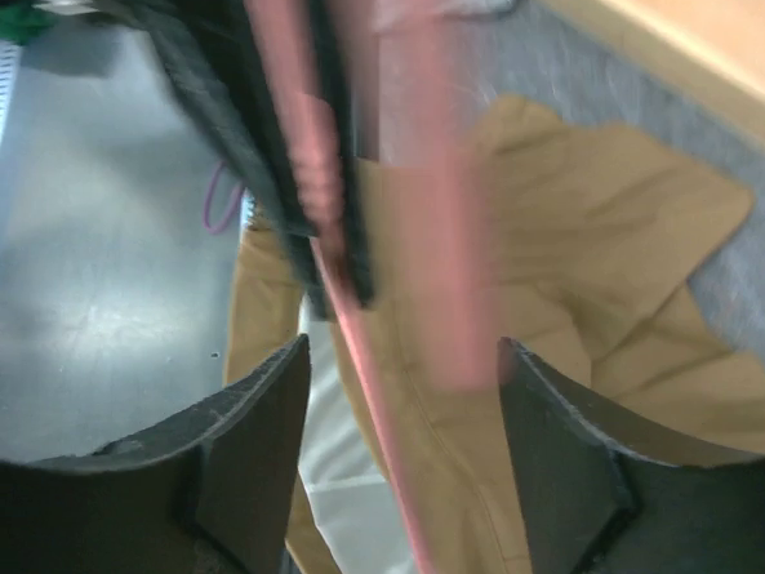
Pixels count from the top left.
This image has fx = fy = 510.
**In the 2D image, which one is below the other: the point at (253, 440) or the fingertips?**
the point at (253, 440)

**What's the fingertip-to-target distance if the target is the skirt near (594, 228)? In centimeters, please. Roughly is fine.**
37

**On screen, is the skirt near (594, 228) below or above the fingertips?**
above

